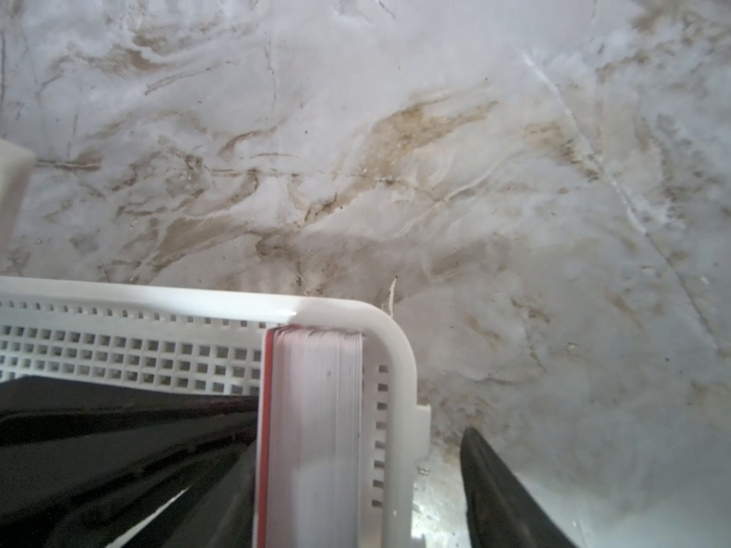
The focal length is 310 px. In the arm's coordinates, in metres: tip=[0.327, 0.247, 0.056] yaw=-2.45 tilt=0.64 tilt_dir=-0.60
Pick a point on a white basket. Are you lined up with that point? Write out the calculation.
White basket: pixel (170, 339)
Where the gripper would land if lowered vertically: (366, 447)
Offset right in the image ≈ -0.081 m
Offset up in the image ≈ 0.029 m
Image right, in the arm's axes = (cos(yaw), sin(yaw)) = (cos(-2.45), sin(-2.45)) = (-0.770, -0.638)
Image up, in the arm's axes = (-sin(yaw), cos(yaw)) = (0.638, -0.770)
Move = offset right × image right + offset up × image up = -0.081 × (-0.770, -0.638) + 0.029 × (0.638, -0.770) = (0.081, 0.029) m
New position = tip + move = (0.327, 0.247) + (0.081, 0.029) = (0.408, 0.276) m
Distance to move = √(0.081² + 0.029²) = 0.086 m
Lined up (within 0.02 m)? 0.086 ≥ 0.02, so no
